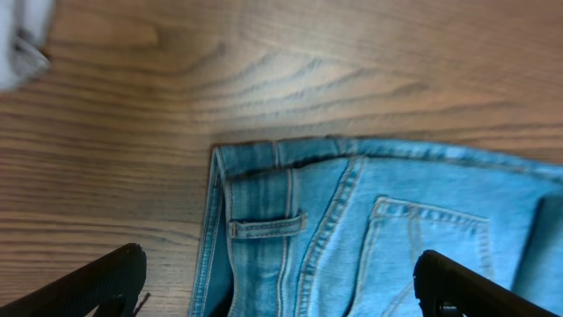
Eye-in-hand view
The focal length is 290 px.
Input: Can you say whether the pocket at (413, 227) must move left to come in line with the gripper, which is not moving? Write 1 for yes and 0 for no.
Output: 1
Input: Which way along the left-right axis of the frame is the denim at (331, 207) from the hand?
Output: right
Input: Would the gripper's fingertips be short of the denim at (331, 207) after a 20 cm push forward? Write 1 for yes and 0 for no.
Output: 0
